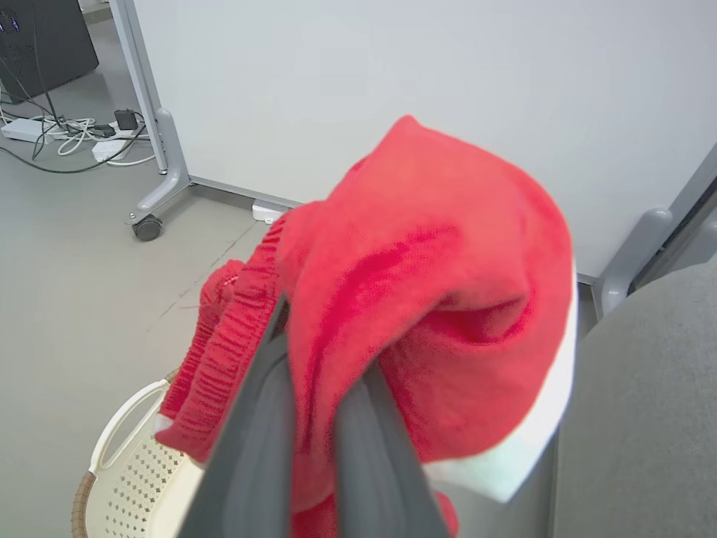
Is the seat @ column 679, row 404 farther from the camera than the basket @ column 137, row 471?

no

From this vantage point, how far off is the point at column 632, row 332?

Measured from the camera, the point at column 632, row 332 is 15.3 inches away.

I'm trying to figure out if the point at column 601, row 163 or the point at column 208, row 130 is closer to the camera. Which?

Looking at the point at column 601, row 163 and the point at column 208, row 130, the camera sits closer to the point at column 601, row 163.

